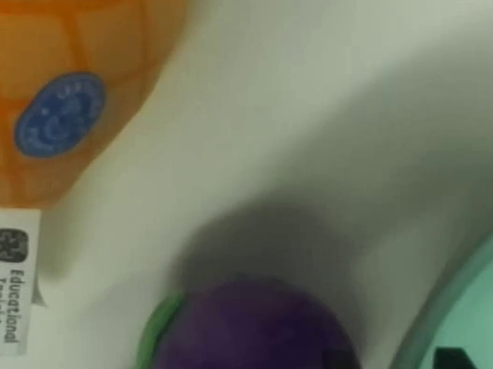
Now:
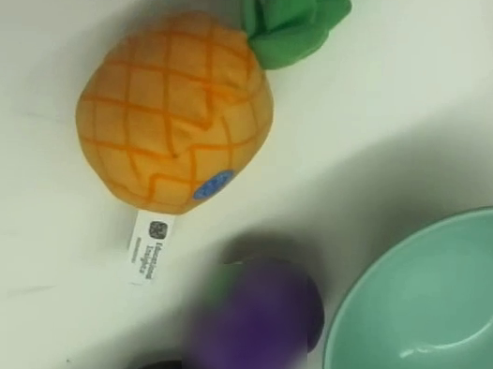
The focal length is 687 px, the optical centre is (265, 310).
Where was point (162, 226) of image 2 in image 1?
[17, 236]
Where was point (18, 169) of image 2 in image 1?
out of view
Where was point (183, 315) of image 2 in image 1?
out of view
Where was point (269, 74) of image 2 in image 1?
out of view
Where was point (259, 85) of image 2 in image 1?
out of view
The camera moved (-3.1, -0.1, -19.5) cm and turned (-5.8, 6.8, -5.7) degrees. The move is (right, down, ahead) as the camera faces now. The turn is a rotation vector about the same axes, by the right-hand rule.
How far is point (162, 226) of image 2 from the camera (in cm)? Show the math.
Same point in image 1: (17, 236)
Lens distortion: small
With the camera's turn undone = (17, 236) rotated by (5.8, -6.8, 5.7) degrees = (-72, 128)
Disparity in x = -72 - 162 = -234 px
Pixels from centre = -72 - 265 = -337 px
Depth = (focal length * move right - pixels from centre * move ahead) / disparity = (687 * (-3.1) - (-337) * (-19.5)) / (-234) = (-2129.7 - 6571.5) / (-234) = -8701.2 / (-234) = 37.2 cm
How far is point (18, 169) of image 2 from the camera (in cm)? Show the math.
Same point in image 1: out of view, so can't triangulate
Depth by eye ≈ 39.3 cm
